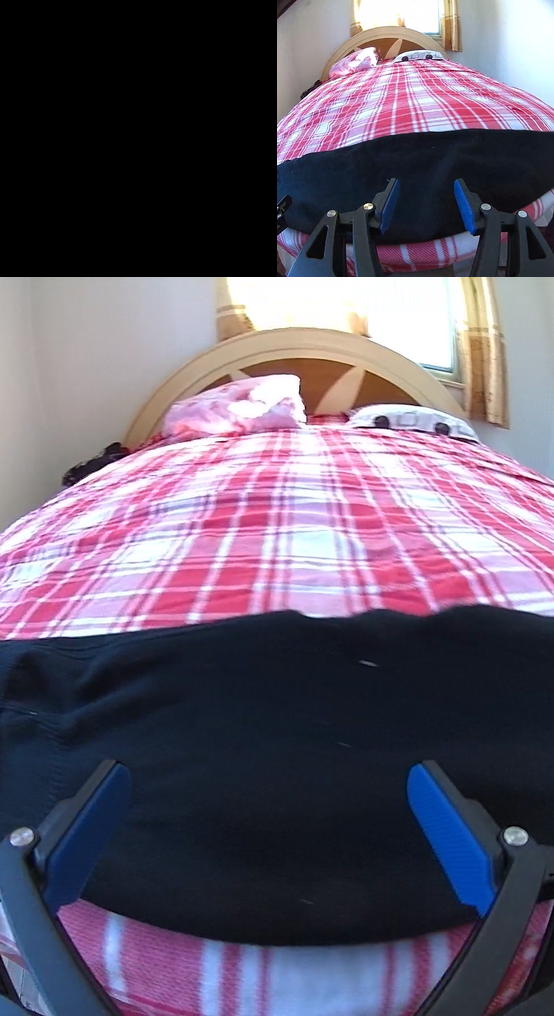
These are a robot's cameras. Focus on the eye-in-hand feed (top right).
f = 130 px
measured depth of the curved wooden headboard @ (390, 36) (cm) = 133.9
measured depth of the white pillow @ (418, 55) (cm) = 127.1
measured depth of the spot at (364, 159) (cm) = 17.4
